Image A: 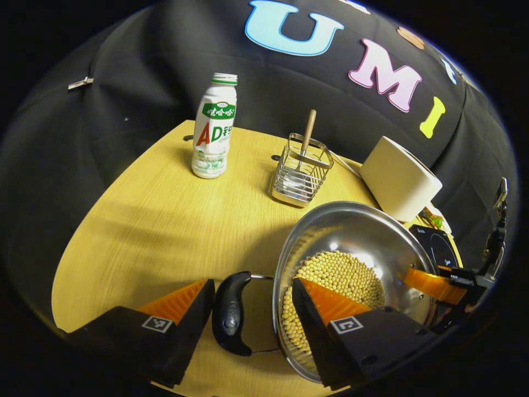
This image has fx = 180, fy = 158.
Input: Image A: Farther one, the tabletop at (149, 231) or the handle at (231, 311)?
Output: The tabletop
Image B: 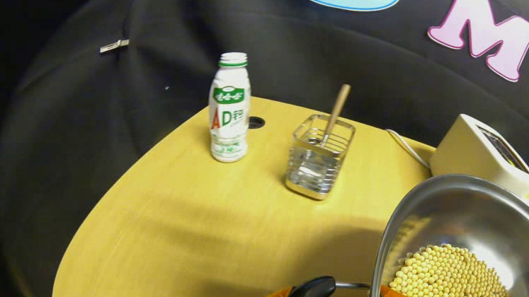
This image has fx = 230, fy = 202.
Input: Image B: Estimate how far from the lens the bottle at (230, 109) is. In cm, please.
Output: 32.7 cm
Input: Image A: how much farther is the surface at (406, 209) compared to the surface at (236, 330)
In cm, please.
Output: 24.3 cm
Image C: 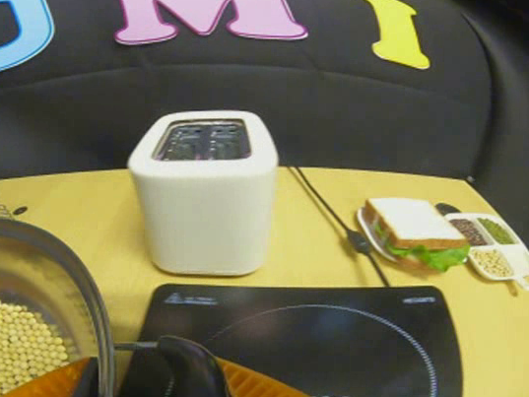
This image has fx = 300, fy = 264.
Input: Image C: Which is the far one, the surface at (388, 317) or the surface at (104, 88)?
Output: The surface at (104, 88)
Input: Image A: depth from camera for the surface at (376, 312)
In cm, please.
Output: 6.4 cm
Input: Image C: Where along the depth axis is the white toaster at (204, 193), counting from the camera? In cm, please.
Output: 23.7 cm
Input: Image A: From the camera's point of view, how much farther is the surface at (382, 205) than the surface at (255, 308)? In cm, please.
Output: 22.9 cm
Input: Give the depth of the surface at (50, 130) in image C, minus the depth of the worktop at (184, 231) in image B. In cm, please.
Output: 31.8 cm
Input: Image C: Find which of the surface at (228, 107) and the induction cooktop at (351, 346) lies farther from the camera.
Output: The surface at (228, 107)
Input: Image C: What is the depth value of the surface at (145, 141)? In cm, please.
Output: 28.5 cm
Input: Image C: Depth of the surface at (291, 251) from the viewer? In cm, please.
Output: 35.1 cm
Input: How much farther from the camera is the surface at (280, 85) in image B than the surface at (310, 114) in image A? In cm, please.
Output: 36.1 cm
